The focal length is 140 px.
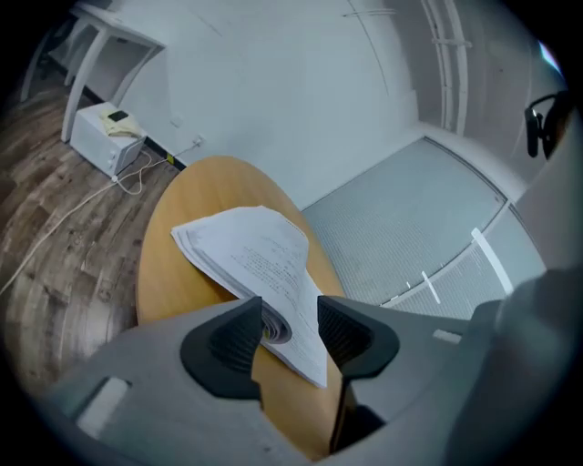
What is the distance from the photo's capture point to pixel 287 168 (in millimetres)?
1332

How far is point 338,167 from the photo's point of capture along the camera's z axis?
141.0cm

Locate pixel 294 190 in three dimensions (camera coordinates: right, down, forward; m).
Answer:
(0.050, -0.476, 1.541)

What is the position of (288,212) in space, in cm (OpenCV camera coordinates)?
(-0.9, -8.7, 60.4)

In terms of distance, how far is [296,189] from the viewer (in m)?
1.535

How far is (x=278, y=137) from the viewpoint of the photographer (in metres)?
1.089

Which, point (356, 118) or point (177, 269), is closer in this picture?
point (177, 269)

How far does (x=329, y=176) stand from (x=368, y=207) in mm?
611

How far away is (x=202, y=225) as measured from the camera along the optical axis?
0.513ft

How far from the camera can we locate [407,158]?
105.5cm

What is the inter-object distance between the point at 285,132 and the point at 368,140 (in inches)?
35.67

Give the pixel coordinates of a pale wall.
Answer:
(273,82)

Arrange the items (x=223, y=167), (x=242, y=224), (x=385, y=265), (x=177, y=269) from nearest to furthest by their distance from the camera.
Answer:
(x=177, y=269) → (x=242, y=224) → (x=223, y=167) → (x=385, y=265)

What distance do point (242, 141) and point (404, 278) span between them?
1645 millimetres

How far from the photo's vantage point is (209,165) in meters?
0.246

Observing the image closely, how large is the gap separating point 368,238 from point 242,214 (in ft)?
3.347

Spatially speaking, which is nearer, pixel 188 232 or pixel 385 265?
pixel 188 232

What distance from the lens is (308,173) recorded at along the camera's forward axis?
4.640 ft
